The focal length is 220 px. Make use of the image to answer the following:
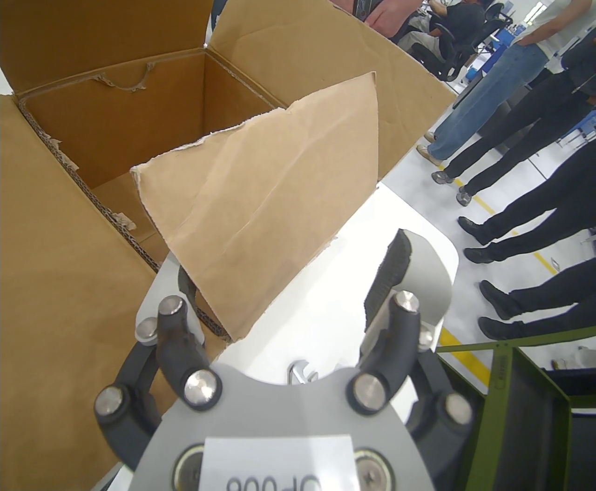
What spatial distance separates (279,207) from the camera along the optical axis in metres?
0.140

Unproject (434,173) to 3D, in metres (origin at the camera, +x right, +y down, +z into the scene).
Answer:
(1.310, -0.566, 1.904)

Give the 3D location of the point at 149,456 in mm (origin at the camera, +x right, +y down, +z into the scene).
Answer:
(-30, 49, 46)

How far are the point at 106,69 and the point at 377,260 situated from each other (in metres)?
0.485

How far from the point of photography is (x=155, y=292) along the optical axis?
90 millimetres

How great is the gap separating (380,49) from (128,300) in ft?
1.060

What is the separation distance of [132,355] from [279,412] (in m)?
0.057

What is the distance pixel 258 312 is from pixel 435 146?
94.16 inches

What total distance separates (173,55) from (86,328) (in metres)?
0.333

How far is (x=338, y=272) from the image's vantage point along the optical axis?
390 mm

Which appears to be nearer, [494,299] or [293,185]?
[293,185]

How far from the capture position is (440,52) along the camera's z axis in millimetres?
2162

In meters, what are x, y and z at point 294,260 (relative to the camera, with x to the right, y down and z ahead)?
(0.005, 0.018, 0.171)

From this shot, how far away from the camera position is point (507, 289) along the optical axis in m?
1.596

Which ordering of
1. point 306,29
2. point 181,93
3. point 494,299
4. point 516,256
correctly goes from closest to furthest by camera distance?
point 306,29 < point 181,93 < point 494,299 < point 516,256

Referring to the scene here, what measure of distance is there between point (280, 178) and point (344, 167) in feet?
0.258

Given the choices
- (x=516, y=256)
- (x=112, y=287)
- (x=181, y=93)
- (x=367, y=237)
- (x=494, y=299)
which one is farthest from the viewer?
(x=516, y=256)

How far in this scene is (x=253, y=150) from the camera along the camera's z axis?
11.8 centimetres

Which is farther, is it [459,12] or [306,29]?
[459,12]

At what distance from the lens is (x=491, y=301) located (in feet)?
4.733

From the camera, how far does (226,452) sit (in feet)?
0.150

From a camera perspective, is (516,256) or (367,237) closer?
(367,237)

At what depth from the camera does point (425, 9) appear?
227.9 cm
